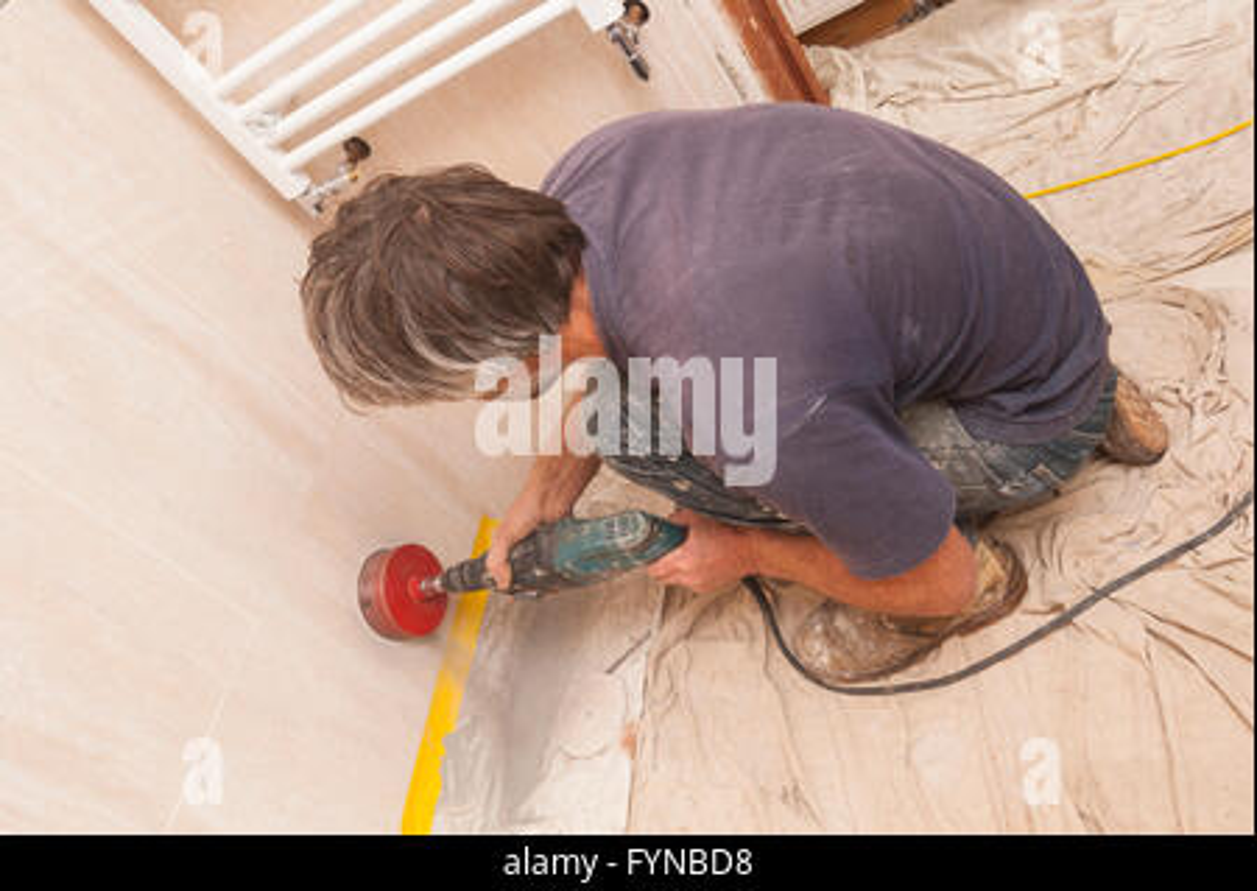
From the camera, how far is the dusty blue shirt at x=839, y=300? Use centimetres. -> Depth: 96.8 cm.
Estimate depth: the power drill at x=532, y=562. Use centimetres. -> 141.5 cm, roughly.
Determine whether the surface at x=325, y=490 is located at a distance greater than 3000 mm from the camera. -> no
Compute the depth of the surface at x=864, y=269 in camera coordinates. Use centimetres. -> Looks like 98.6 cm.
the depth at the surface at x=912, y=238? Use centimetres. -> About 100.8 cm from the camera.
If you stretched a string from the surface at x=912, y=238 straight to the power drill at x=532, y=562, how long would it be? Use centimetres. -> That's roughly 66.1 cm.
